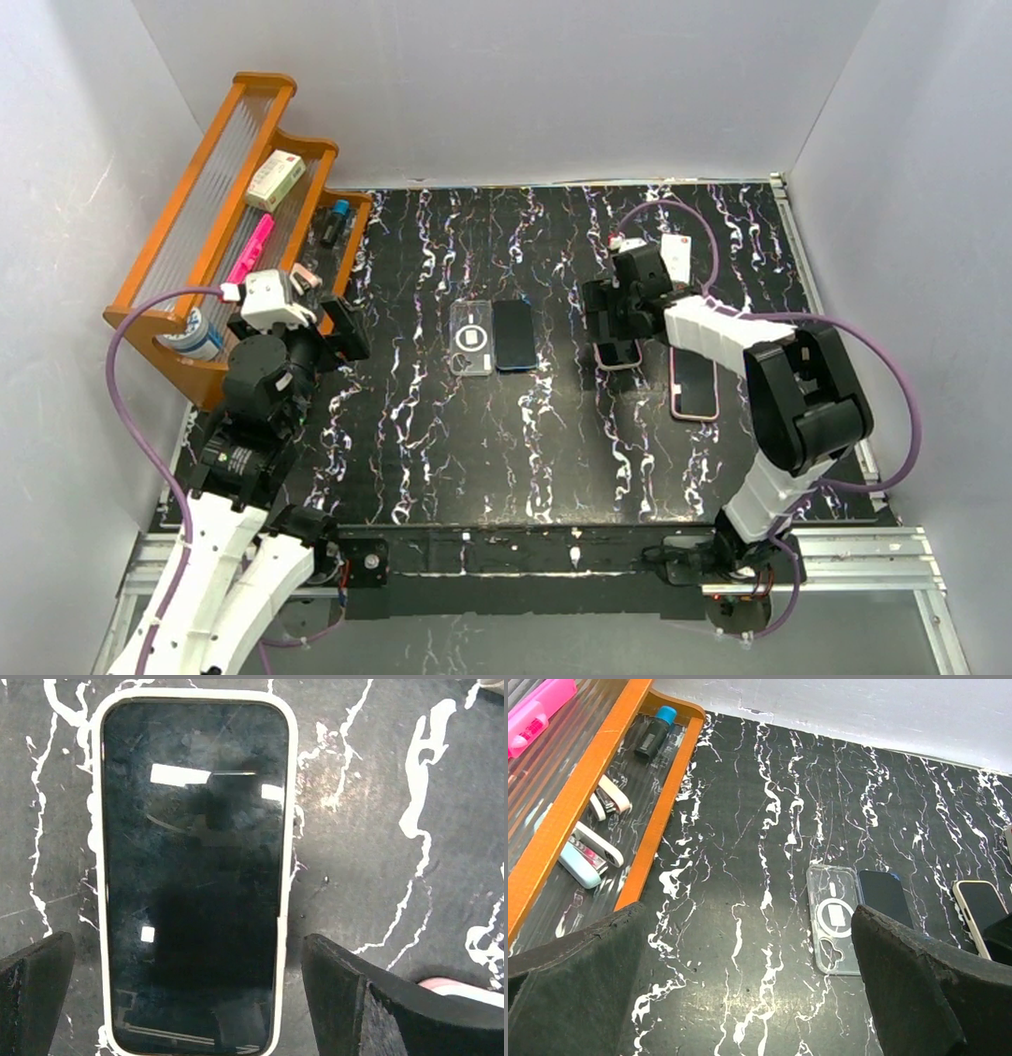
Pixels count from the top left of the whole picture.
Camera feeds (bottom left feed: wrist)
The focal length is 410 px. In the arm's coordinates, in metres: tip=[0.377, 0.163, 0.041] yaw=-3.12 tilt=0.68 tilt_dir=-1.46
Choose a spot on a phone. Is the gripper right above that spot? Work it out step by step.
Phone: pixel (192, 871)
Going straight down, the gripper lands at: (189, 929)
Offset right in the picture ≈ 0.002 m
Offset up in the picture ≈ 0.024 m
Picture right, in the arm's axes = (cos(yaw), sin(yaw)) = (cos(-3.12), sin(-3.12)) = (-1.000, -0.022)
Picture up, in the arm's axes = (-sin(yaw), cos(yaw)) = (0.022, -1.000)
Move = offset right · picture right + offset up · picture up = 0.002 · (-1.000, -0.022) + 0.024 · (0.022, -1.000) = (-0.001, -0.024) m
Goal = tip + move = (0.377, 0.163) + (-0.001, -0.024) = (0.376, 0.139) m
Length of the move = √((-0.001)² + (-0.024)²) = 0.024 m
Lined up (within 0.02 m)? 0.024 ≥ 0.02, so no
